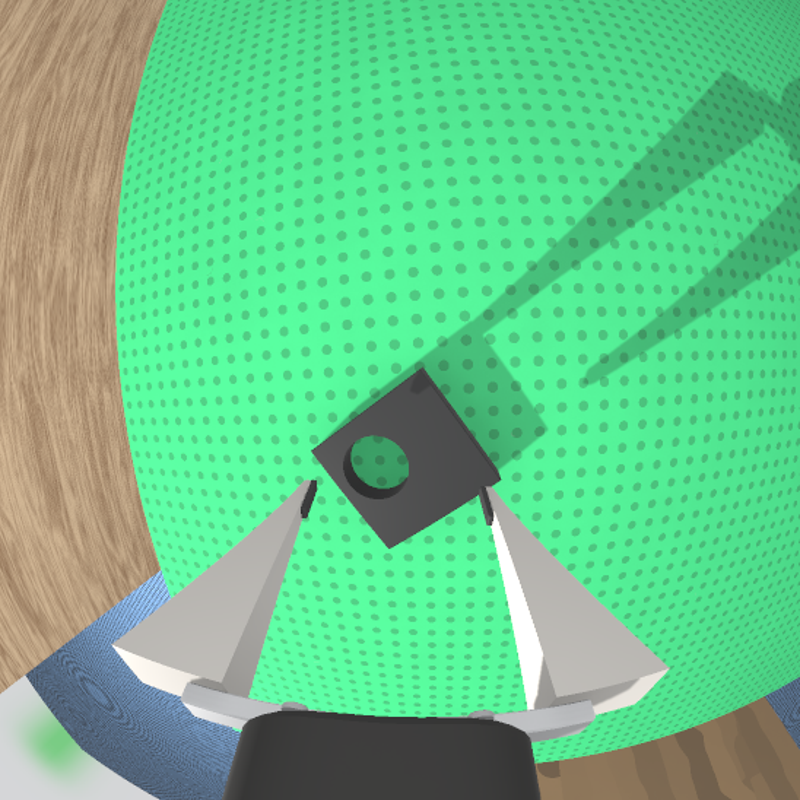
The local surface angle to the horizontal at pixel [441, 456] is 0°.
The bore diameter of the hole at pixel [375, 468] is 3.1 cm.
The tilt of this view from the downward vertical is 12°.
